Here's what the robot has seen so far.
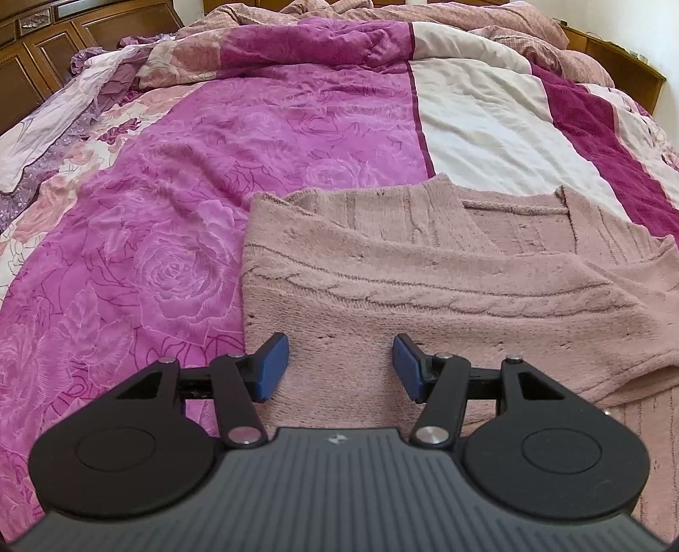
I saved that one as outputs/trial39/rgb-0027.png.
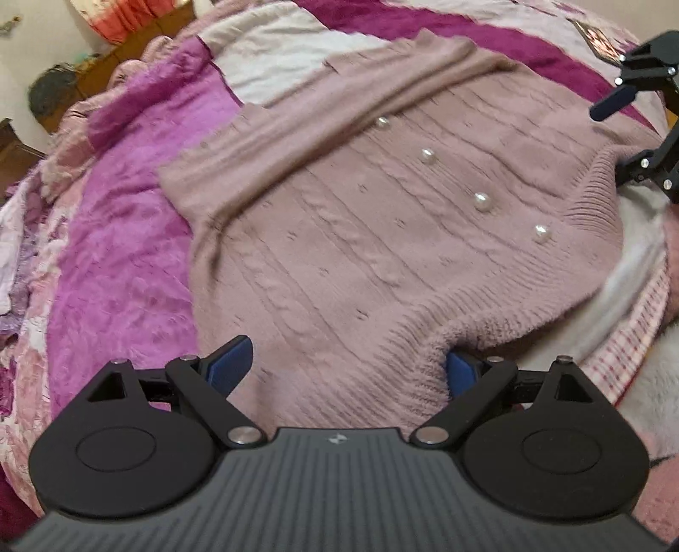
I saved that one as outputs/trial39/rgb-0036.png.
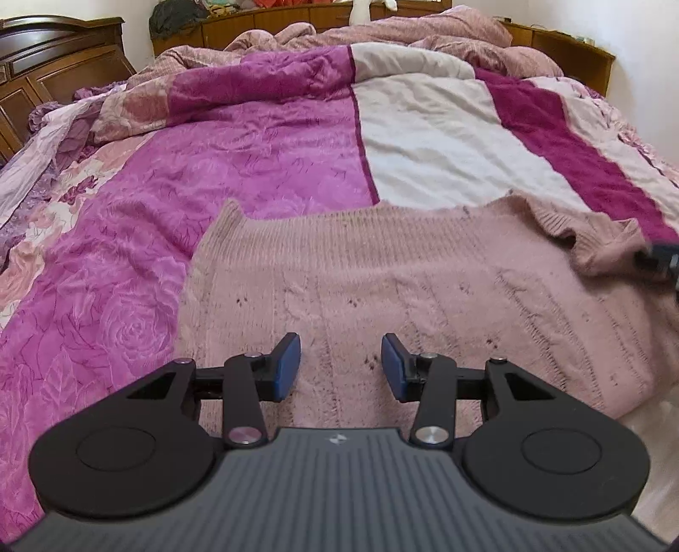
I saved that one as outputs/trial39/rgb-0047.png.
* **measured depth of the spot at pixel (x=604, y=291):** 18.0 centimetres
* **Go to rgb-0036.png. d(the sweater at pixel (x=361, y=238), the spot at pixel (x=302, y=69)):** 40.8 centimetres
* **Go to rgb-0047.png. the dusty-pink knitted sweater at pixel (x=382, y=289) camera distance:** 21.0 centimetres
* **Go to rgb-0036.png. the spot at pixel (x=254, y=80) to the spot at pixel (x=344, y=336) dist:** 53.6 centimetres
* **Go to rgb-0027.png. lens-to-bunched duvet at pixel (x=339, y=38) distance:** 49.8 centimetres
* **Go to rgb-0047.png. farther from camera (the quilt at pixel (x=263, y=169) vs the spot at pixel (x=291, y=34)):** The spot at pixel (x=291, y=34)
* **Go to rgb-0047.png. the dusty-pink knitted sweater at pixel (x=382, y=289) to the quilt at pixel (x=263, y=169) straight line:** 25.0 centimetres
